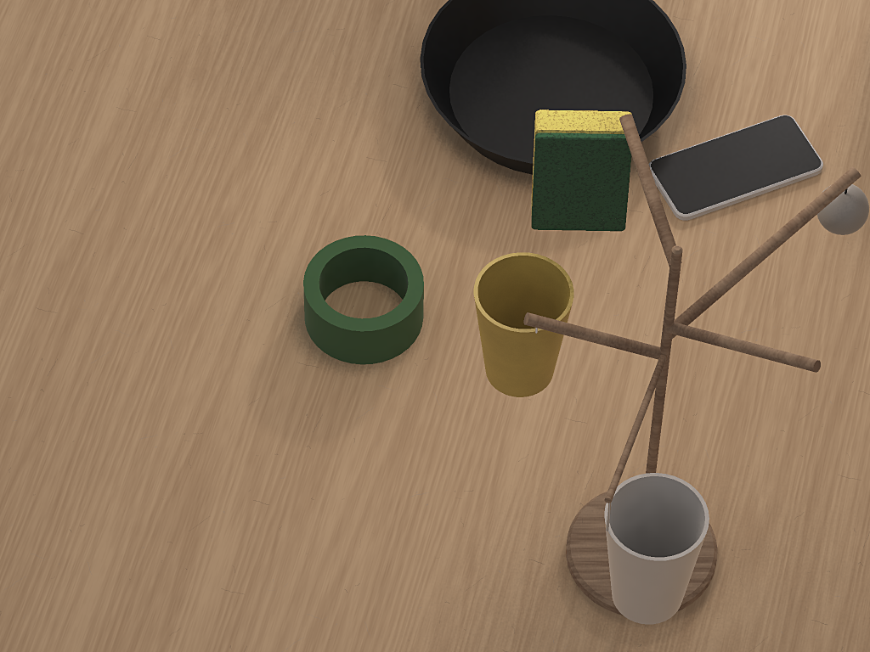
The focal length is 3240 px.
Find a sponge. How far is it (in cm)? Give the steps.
Location: (579, 171)
Opposite edges: (532, 169), (629, 171)
Span in pixels = √((629 − 532)² + (171 − 169)²) = 97 px
Actual span ≈ 7.2 cm
Distance = focal length × actual span / span in pixels = 3240 × 7.2 / 97 = 240.5 cm
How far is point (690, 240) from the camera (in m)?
2.859
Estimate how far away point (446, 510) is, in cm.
268.7
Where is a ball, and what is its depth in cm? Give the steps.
Location: (845, 212)
Opposite edges: (835, 199), (859, 228)
Span in pixels = √((859 − 835)² + (228 − 199)²) = 38 px
Actual span ≈ 2.9 cm
Distance = focal length × actual span / span in pixels = 3240 × 2.9 / 38 = 247.3 cm
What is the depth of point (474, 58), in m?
2.977
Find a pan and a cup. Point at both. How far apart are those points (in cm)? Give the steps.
Pan: pixel (548, 67), depth ≈ 297.1 cm
Cup: pixel (653, 544), depth ≈ 245.3 cm
Offset across the image ≈ 40.7 cm
Depth offset = 297.1 − 245.3 = 51.8 cm
Distance = √(offset across the image² + depth offset²) = √(40.7² + 51.8²) = 65.9 cm
